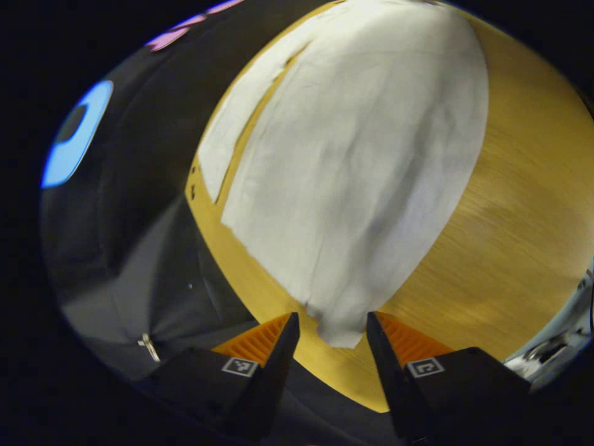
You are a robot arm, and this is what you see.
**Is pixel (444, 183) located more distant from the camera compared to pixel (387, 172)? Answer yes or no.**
no

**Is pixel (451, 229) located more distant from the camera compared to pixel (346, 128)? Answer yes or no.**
no

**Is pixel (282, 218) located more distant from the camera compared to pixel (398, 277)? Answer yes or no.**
yes

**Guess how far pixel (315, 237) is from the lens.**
0.164 m

